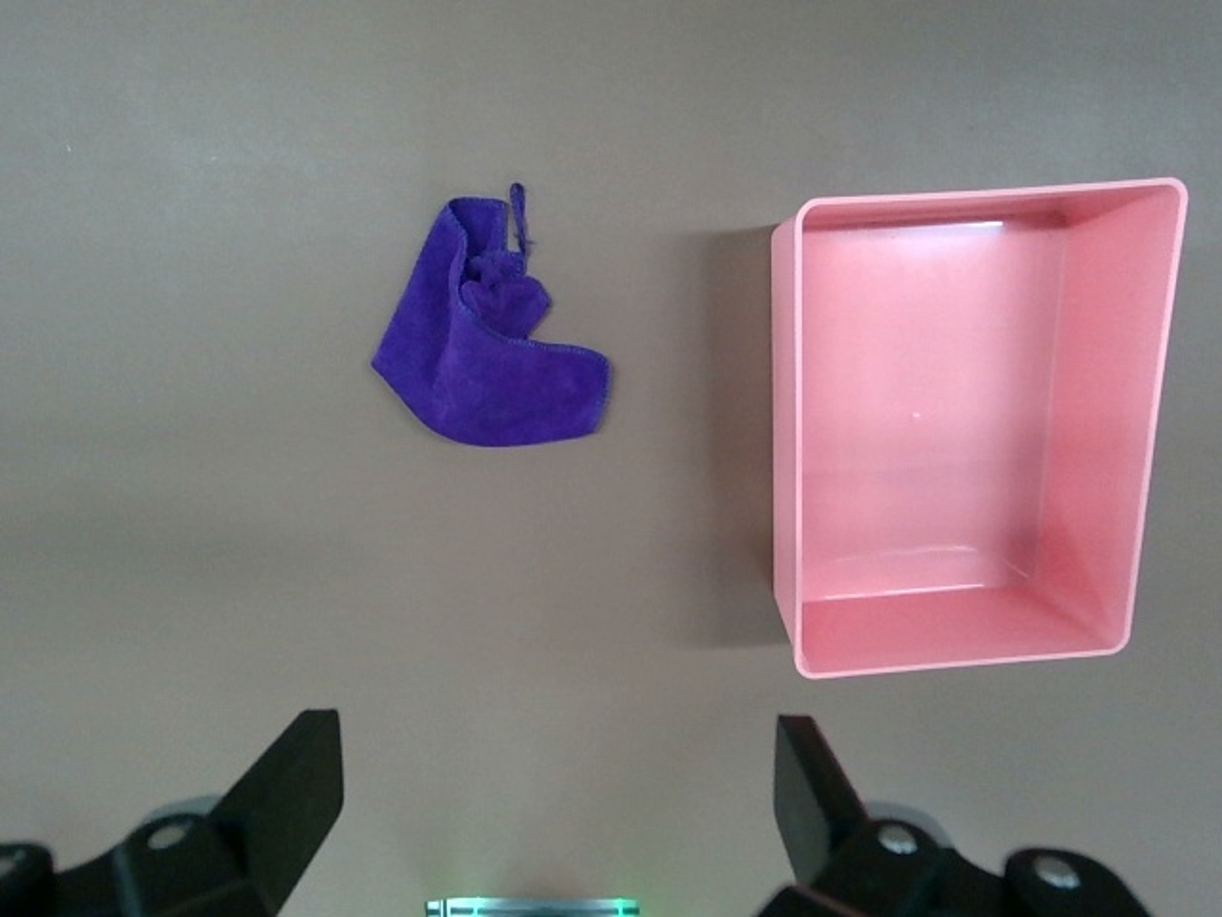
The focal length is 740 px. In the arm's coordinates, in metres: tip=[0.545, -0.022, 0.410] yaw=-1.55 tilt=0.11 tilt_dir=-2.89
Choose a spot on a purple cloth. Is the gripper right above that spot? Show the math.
Purple cloth: at (461, 358)
Spot straight below the gripper: (581, 419)
Error right in the image ≈ -0.084 m
Error up in the image ≈ 0.049 m
Image right, in the arm's axes = (cos(yaw), sin(yaw)) = (cos(-1.55), sin(-1.55)) = (0.021, -1.000)
Image up, in the arm's axes = (-sin(yaw), cos(yaw)) = (1.000, 0.021)
Move = error right × image right + error up × image up = -0.084 × (0.021, -1.000) + 0.049 × (1.000, 0.021) = (0.047, 0.085) m
New position = tip + move = (0.545, -0.022) + (0.047, 0.085) = (0.592, 0.063) m
Distance to move = √(0.047² + 0.085²) = 0.097 m
Lined up (within 0.02 m)? 0.097 ≥ 0.02, so no
